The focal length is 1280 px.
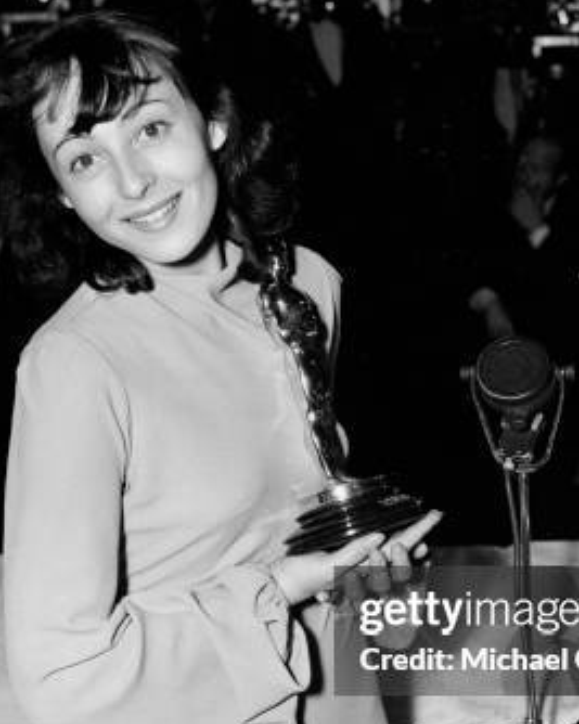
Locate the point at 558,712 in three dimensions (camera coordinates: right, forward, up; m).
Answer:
(0.25, 1.19, -0.33)

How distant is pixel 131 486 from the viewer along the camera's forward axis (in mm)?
872

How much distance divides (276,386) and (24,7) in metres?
3.39

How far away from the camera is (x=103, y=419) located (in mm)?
841

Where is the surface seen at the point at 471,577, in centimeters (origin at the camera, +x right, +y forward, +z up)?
(21, 143, -24)

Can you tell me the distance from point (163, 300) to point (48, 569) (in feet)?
0.72

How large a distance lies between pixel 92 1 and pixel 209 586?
340 centimetres

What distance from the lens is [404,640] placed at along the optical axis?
3.46 feet

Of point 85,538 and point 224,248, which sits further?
point 224,248

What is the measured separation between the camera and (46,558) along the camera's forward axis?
823mm

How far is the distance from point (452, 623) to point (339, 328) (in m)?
0.36

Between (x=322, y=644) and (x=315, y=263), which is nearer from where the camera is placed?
(x=322, y=644)

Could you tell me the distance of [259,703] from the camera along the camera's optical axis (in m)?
0.88

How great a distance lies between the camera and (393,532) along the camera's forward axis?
0.91 m

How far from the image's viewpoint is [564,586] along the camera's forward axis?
1292mm

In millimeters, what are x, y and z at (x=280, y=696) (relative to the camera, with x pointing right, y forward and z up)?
(-6, 877, -232)

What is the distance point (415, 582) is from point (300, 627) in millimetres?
146

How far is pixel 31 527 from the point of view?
82 cm

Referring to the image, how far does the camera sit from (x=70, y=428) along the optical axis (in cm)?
83

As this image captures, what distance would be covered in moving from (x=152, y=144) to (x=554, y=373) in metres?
0.34

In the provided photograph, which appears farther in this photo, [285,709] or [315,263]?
[315,263]
